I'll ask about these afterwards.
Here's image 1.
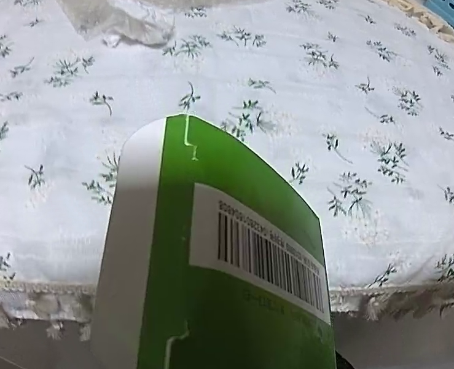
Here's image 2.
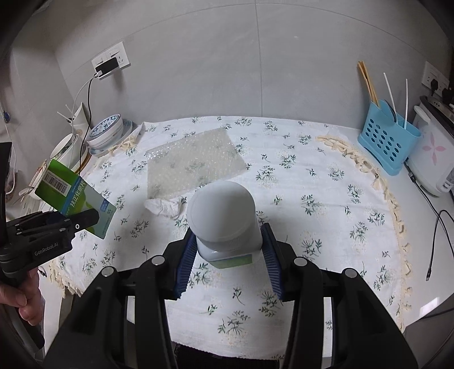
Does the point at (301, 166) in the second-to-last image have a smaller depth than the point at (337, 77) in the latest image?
Yes

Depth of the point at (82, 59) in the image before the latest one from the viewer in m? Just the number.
0.303

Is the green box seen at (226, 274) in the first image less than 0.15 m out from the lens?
Yes

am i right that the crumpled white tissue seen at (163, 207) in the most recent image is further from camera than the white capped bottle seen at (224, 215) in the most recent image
Yes

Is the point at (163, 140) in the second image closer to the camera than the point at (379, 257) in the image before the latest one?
No

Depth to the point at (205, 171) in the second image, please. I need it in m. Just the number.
0.375

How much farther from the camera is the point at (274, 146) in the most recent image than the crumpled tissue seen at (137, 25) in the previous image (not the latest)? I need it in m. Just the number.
0.104

